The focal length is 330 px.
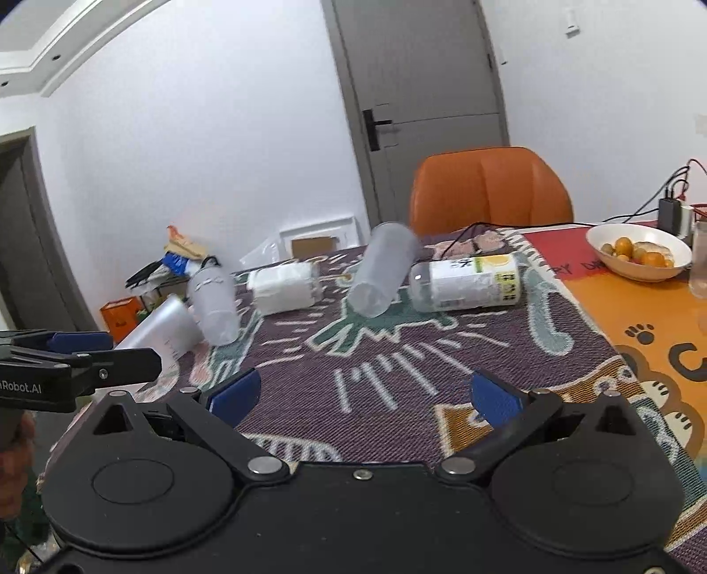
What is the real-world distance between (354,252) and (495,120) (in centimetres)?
143.3

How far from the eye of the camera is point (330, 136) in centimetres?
162.3

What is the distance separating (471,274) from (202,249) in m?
1.900

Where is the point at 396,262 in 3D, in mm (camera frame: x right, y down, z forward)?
(45, -41, 447)

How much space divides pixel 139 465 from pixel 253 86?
1.946m

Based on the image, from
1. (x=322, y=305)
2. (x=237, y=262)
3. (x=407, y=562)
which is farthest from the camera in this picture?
(x=237, y=262)

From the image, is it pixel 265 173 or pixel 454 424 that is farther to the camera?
pixel 265 173

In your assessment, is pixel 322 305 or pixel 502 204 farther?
pixel 502 204

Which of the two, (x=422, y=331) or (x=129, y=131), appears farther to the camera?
(x=129, y=131)

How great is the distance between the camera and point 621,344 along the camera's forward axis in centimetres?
27.2

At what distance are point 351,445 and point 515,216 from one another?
0.810m

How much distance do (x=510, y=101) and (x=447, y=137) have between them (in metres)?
0.407

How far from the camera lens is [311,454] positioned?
24.5cm

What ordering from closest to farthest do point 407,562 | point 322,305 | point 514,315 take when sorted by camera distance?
point 407,562
point 514,315
point 322,305

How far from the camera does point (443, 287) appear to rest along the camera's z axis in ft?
1.199

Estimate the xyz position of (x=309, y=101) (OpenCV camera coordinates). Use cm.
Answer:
(-28.7, -102.4, 153.8)

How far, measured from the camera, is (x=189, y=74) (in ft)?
4.670

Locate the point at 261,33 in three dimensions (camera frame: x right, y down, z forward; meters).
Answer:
(-0.565, -1.440, 1.345)

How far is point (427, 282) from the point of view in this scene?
0.374 metres

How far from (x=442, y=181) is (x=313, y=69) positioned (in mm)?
1192

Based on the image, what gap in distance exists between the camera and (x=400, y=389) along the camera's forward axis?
0.296 m

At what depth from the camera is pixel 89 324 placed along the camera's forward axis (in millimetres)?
2036

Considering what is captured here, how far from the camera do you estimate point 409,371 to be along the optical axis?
315mm
